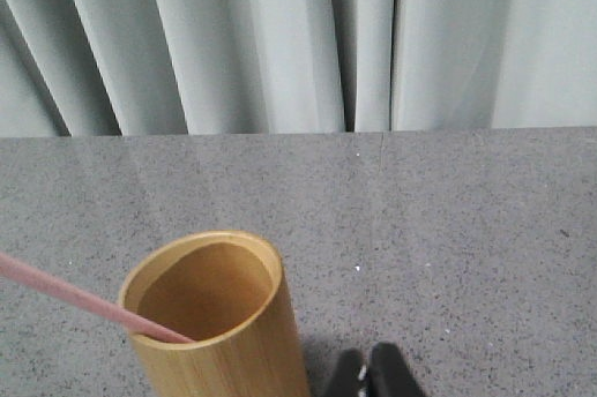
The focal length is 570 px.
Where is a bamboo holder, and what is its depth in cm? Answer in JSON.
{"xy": [221, 358], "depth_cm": 25.2}
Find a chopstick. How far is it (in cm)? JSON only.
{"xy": [86, 299], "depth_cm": 22.6}
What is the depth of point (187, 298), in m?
0.316
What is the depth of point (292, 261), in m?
0.484
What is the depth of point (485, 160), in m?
0.588
